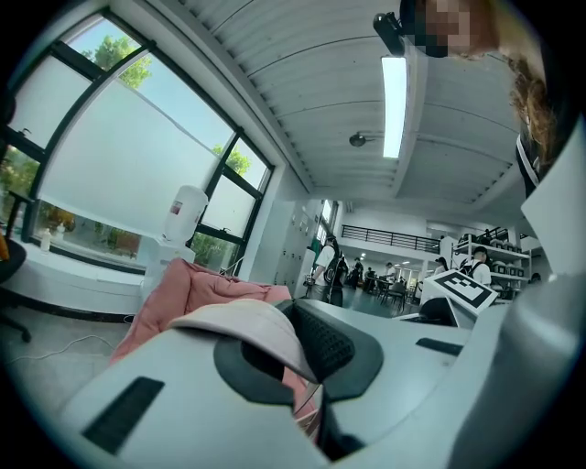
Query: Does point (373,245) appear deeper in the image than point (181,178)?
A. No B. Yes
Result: B
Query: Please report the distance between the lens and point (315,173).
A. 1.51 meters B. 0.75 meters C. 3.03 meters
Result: C
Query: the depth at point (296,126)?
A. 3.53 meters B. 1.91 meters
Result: B
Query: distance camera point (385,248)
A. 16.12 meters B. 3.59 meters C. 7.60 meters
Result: B
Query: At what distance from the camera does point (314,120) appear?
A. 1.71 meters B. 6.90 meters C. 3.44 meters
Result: A
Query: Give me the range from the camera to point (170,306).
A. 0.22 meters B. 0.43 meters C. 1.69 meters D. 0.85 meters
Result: B
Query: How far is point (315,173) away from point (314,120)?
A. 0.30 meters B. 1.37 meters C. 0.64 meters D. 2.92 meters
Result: B
